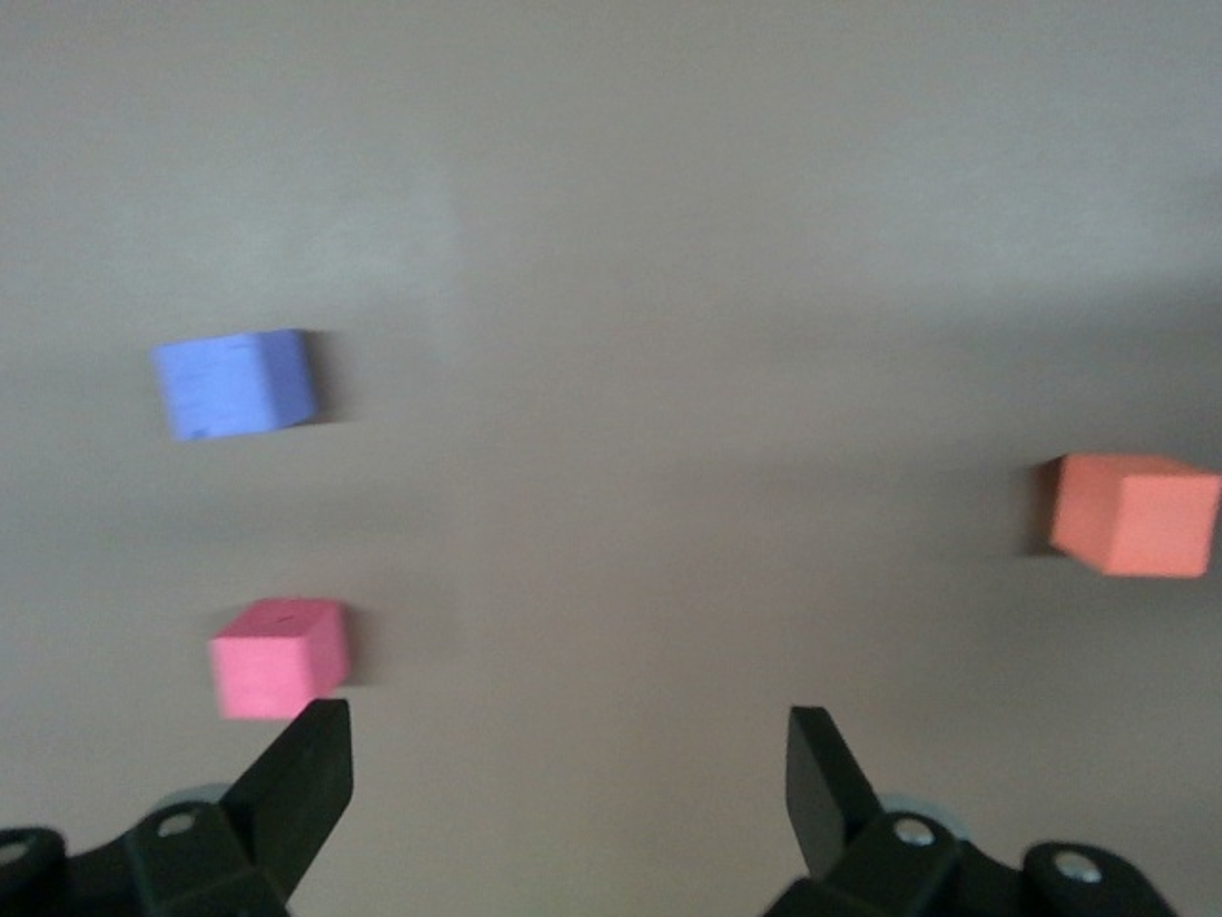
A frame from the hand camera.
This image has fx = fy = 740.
the pinkish-red block seen at <283, 658> real width ... 91 millimeters
viewer distance to the purple-blue block seen at <233, 381> ... 435 millimeters
the orange block seen at <1131, 514> depth (from camera) ... 439 millimeters
the pinkish-red block seen at <283, 658> distance from viewpoint ... 481 millimeters
3D dist the pinkish-red block seen at <283, 658> to the purple-blue block seen at <233, 381> ... 182 millimeters
